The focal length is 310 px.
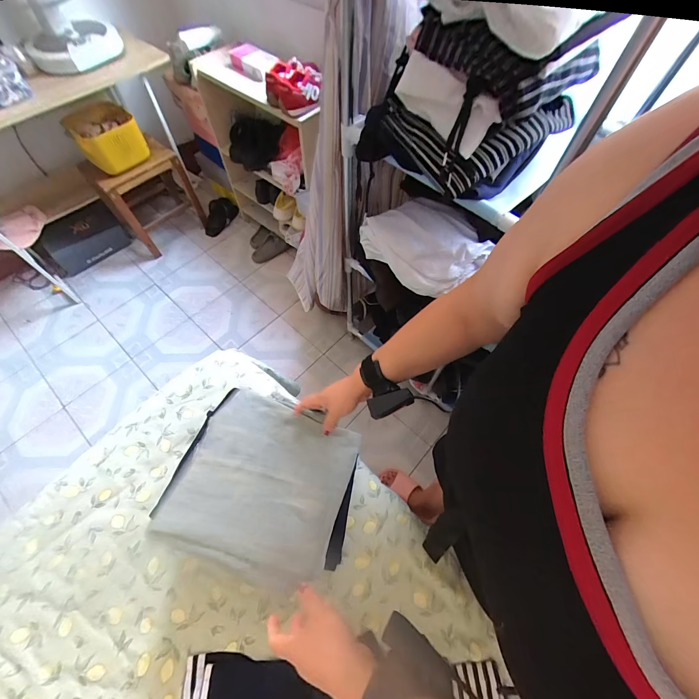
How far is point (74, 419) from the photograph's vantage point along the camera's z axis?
1.24 m

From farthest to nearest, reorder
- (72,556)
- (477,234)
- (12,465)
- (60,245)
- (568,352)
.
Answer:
(60,245)
(12,465)
(477,234)
(72,556)
(568,352)

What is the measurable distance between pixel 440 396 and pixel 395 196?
757 millimetres

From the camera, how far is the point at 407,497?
1.08 metres

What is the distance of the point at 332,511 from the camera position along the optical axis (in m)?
0.54

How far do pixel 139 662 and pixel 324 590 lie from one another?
321mm

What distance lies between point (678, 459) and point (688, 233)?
10.7 centimetres

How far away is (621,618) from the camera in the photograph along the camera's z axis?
13.8 cm

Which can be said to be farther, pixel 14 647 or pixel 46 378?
pixel 46 378

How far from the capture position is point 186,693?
0.51m

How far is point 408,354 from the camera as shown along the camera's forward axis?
17.47 inches

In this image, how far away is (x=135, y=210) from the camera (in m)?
1.76

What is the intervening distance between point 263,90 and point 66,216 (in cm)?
114.1

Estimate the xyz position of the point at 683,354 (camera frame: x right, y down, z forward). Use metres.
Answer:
(0.157, 0.002, 0.147)

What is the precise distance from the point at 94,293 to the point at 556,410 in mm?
1904

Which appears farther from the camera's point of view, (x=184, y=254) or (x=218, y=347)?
(x=184, y=254)

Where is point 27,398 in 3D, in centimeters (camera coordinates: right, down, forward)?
(-132.0, 20.2, 128.1)

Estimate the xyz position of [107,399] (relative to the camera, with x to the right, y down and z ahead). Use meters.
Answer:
(-0.983, 0.204, 1.271)

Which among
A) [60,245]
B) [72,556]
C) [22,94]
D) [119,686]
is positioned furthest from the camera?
[60,245]

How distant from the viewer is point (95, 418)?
123.4cm

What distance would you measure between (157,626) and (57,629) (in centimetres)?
17.1

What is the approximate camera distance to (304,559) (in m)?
0.50

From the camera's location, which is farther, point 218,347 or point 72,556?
point 218,347
